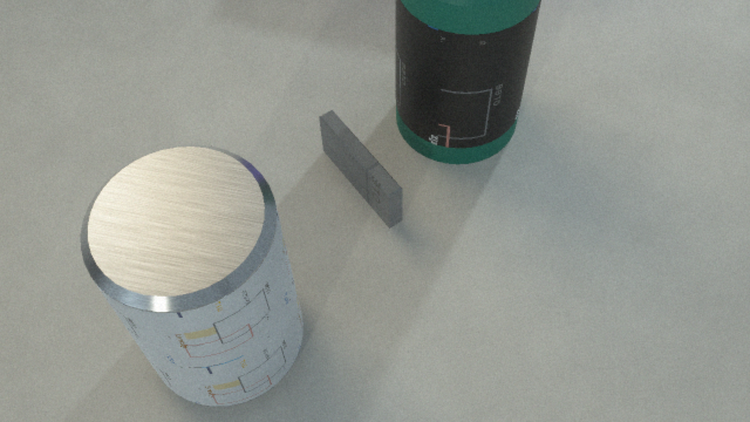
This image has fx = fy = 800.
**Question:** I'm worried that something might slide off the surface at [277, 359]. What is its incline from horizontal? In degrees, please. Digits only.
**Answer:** 90

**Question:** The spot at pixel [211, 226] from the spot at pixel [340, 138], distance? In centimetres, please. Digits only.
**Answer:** 13.4

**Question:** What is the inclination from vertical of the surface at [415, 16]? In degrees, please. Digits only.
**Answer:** 1

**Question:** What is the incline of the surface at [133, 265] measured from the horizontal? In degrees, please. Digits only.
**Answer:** 0

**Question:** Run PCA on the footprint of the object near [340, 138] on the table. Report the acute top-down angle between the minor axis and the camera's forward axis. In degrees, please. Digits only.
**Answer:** 55

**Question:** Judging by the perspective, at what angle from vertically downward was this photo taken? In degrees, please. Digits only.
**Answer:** 32

